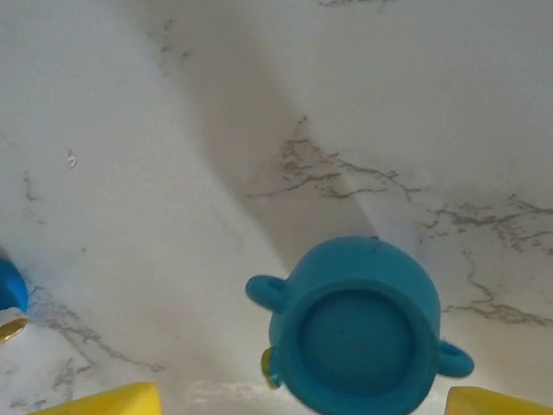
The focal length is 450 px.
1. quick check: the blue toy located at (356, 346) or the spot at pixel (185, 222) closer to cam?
the blue toy located at (356, 346)
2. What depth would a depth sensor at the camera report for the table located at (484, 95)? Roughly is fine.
about 9 centimetres
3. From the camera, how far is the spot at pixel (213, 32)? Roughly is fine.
about 11 centimetres
